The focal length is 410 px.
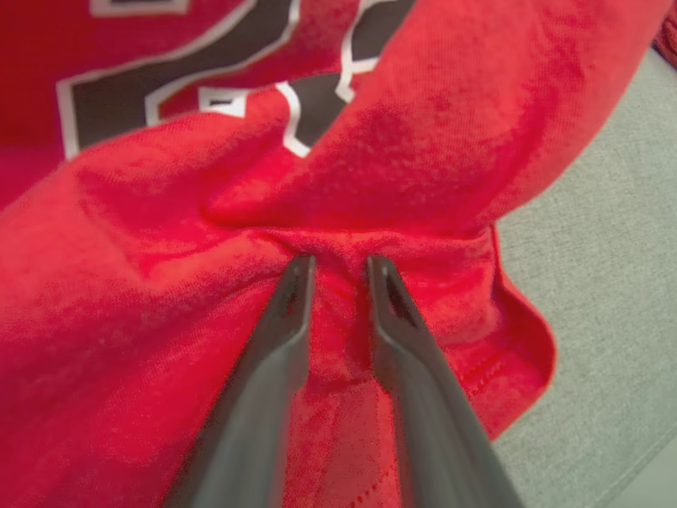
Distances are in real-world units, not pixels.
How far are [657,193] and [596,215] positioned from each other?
0.065 metres

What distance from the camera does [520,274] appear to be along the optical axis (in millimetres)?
142

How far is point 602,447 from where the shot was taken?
0.510 feet

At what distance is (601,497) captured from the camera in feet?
0.516

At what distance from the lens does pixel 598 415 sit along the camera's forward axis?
154mm

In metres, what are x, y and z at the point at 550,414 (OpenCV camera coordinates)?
(0.071, 0.054, 0.139)

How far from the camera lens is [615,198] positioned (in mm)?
186

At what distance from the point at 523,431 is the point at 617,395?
0.191 feet

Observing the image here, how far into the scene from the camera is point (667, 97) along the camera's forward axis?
25.8cm

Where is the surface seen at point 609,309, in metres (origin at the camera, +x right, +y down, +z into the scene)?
(0.109, 0.022, 0.165)

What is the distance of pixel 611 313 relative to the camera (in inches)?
6.54

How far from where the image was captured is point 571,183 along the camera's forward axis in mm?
170

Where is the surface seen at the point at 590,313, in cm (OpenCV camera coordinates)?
(9.7, 2.3, 15.9)

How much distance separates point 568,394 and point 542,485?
0.104 ft

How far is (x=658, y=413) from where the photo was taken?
178 millimetres
